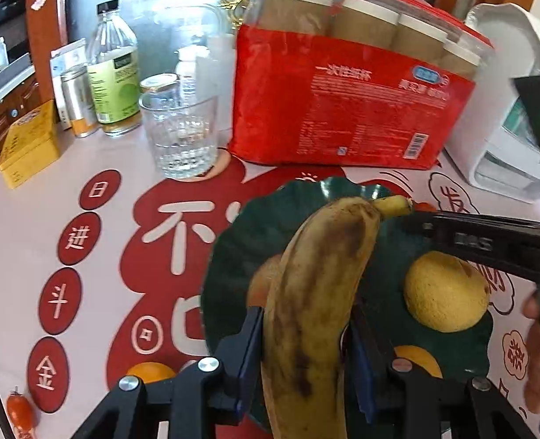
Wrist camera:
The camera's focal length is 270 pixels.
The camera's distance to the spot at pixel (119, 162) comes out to 0.295 metres.
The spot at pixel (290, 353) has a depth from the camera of 0.089 metres.
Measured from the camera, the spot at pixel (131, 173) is 0.283 metres away.
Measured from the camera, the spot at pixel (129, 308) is 0.184 metres away.
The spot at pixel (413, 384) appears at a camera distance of 0.058 metres.
